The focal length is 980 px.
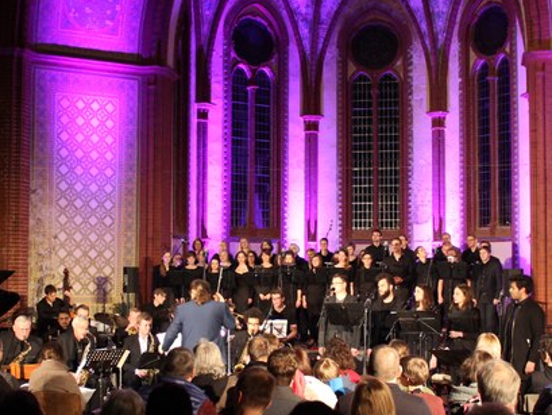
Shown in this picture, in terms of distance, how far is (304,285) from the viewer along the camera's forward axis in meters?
18.3

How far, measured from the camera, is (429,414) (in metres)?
6.31

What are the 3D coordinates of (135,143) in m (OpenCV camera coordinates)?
(-2.83, -1.28, 19.63)

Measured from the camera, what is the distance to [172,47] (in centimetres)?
2024

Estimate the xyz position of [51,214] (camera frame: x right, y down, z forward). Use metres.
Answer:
(-4.32, 0.13, 18.74)

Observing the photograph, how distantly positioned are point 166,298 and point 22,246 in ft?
10.7

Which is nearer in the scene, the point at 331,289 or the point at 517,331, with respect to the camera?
the point at 517,331

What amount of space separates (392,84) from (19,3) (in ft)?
42.8

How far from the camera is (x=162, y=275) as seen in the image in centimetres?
1866

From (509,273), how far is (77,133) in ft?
31.5

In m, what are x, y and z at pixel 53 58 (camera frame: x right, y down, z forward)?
(-4.30, -2.87, 18.83)

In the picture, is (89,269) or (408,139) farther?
(408,139)

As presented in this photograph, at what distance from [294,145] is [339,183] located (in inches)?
66.6

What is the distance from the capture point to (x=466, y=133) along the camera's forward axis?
27116 mm

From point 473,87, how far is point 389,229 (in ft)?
14.9

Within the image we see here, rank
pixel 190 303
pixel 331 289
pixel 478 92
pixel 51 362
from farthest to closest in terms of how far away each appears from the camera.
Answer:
pixel 478 92, pixel 331 289, pixel 190 303, pixel 51 362

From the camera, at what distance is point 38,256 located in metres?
18.5

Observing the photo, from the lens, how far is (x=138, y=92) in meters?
19.7

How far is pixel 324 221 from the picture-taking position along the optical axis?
28.1 meters

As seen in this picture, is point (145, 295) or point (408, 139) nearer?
point (145, 295)

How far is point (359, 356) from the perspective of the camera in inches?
598

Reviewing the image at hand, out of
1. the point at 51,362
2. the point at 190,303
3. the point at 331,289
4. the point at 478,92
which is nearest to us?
the point at 51,362

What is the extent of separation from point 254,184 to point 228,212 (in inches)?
50.2
